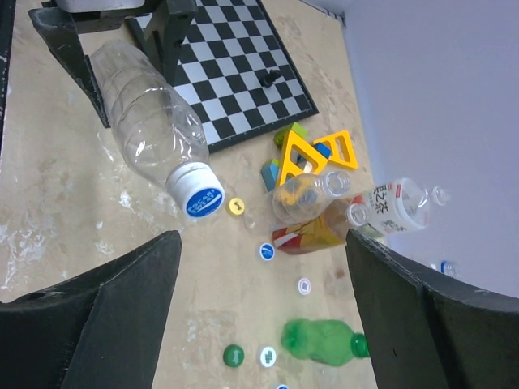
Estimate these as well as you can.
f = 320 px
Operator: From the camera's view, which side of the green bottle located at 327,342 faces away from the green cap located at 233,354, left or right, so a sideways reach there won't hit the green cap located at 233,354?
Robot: Right
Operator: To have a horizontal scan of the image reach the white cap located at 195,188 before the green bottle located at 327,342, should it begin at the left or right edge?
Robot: Left
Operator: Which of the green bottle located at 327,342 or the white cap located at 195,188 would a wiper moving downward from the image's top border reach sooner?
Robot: The white cap
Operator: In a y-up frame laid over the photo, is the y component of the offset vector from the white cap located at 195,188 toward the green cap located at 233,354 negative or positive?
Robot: Negative
